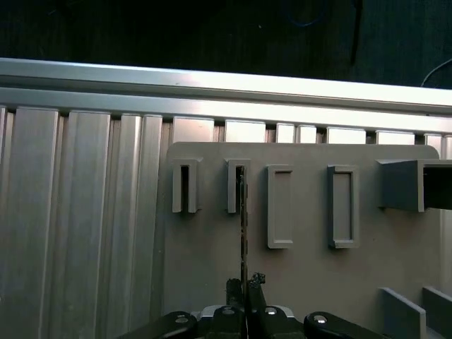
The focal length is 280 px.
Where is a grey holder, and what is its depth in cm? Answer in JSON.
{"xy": [414, 185], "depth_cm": 17.4}
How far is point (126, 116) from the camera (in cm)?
21.0
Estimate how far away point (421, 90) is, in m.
0.219
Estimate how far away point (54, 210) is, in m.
0.206
